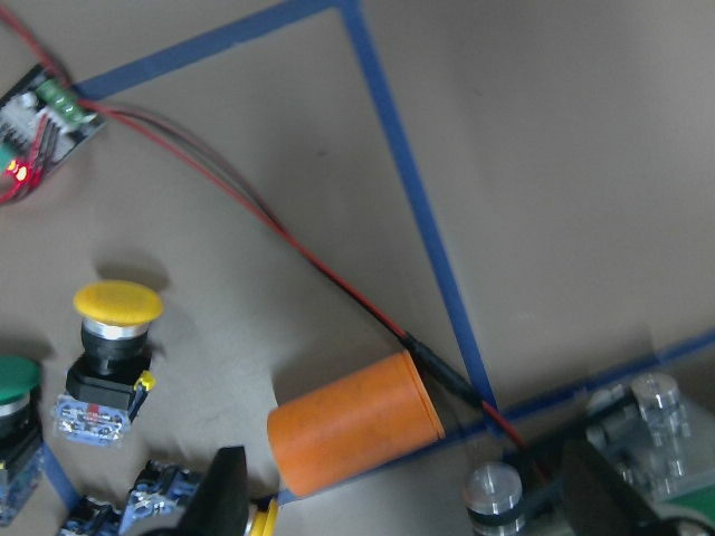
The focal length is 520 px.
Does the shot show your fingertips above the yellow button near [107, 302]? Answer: No.
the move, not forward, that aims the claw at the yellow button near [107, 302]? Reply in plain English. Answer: Aiming the tool tip at the yellow button near [107, 302] without moving forward requires 12.9 centimetres to the left and 3.4 centimetres up.
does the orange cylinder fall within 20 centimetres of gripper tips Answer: Yes
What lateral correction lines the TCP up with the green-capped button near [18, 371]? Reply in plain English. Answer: For the fingers to line up with the green-capped button near [18, 371], the hand should shift 18.2 centimetres to the left.
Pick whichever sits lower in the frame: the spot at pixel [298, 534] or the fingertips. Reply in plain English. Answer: In the frame, the spot at pixel [298, 534] appears lower than the fingertips.
